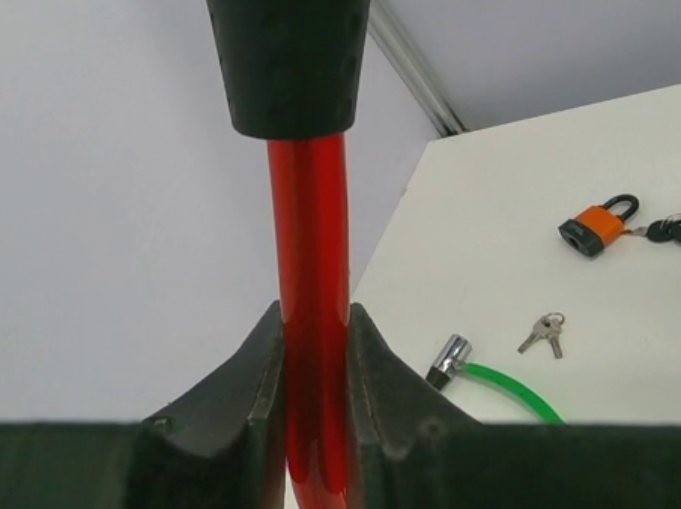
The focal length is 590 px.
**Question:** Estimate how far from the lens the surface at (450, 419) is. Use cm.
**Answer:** Looks like 7.9 centimeters.

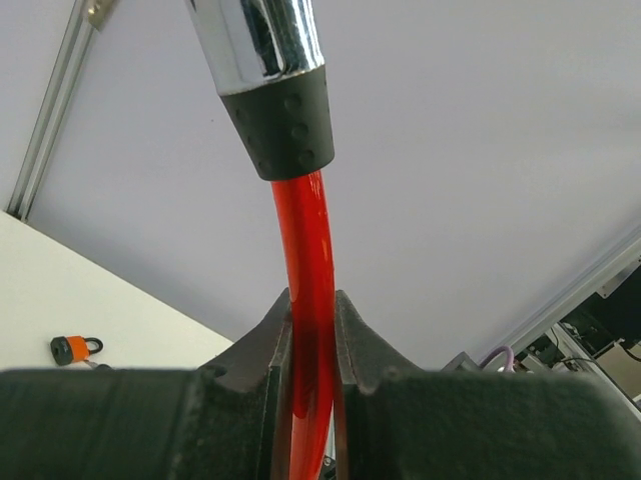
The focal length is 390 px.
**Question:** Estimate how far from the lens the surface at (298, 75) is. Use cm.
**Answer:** Looks like 8.0 centimeters.

